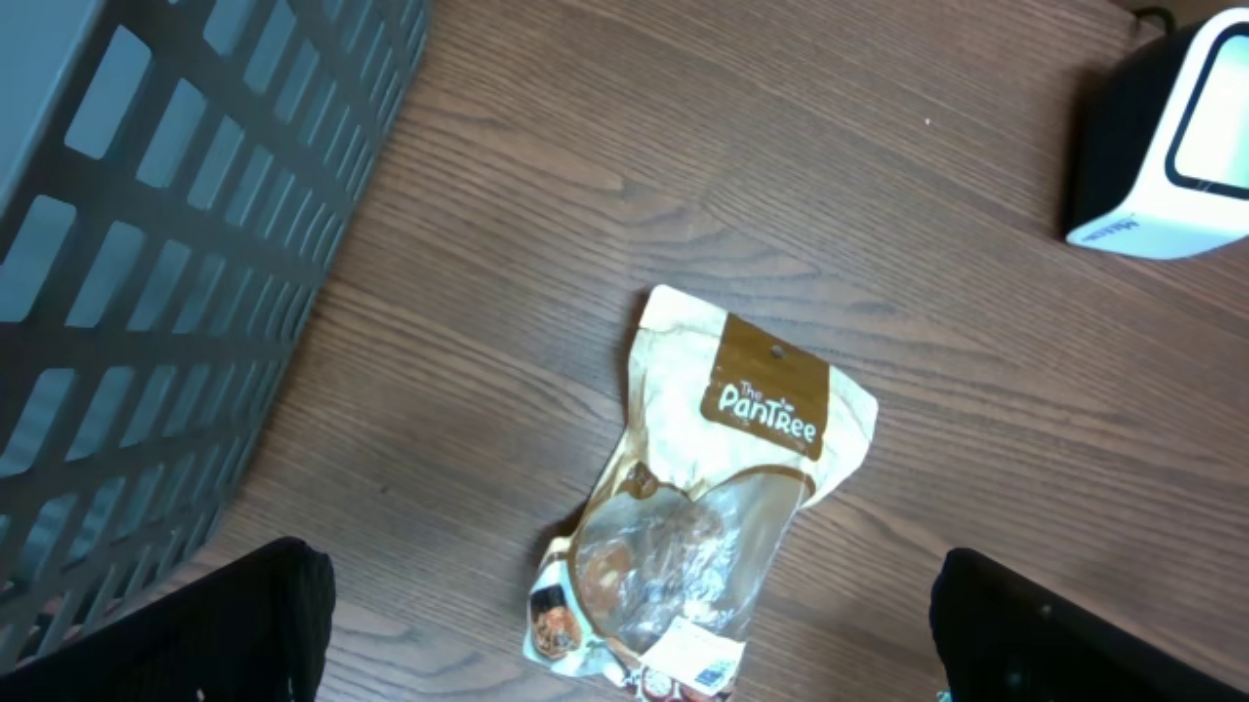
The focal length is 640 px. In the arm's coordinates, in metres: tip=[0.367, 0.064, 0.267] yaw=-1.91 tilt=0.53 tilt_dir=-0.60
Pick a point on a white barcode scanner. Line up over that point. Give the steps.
White barcode scanner: pixel (1160, 194)
Going straight down, the gripper lands at: (554, 435)
Offset right in the picture ≈ 0.335 m
Offset up in the picture ≈ 0.142 m
Picture right, in the arm's axes = (cos(yaw), sin(yaw)) = (cos(-1.91), sin(-1.91)) = (-0.333, -0.943)
Picture up, in the arm's axes = (-sin(yaw), cos(yaw)) = (0.943, -0.333)
Move = offset right × picture right + offset up × picture up = 0.335 × (-0.333, -0.943) + 0.142 × (0.943, -0.333) = (0.022, -0.363) m
Target = tip + move = (0.367, 0.064) + (0.022, -0.363) = (0.389, -0.299) m
Distance to move = √(0.022² + (-0.363)²) = 0.364 m
Lined up to begin with (within 0.02 m)? 0.364 ≥ 0.02, so no
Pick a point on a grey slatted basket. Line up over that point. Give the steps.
Grey slatted basket: pixel (198, 110)
Going straight down, the gripper lands at: (554, 435)
Offset right in the picture ≈ -0.100 m
Offset up in the picture ≈ 0.098 m
Picture right, in the arm's axes = (cos(yaw), sin(yaw)) = (cos(-1.91), sin(-1.91)) = (-0.333, -0.943)
Picture up, in the arm's axes = (-sin(yaw), cos(yaw)) = (0.943, -0.333)
Move = offset right × picture right + offset up × picture up = -0.100 × (-0.333, -0.943) + 0.098 × (0.943, -0.333) = (0.126, 0.062) m
Target = tip + move = (0.367, 0.064) + (0.126, 0.062) = (0.493, 0.126) m
Distance to move = √(0.126² + 0.062²) = 0.140 m
Lined up to begin with (within 0.02 m)? 0.140 ≥ 0.02, so no
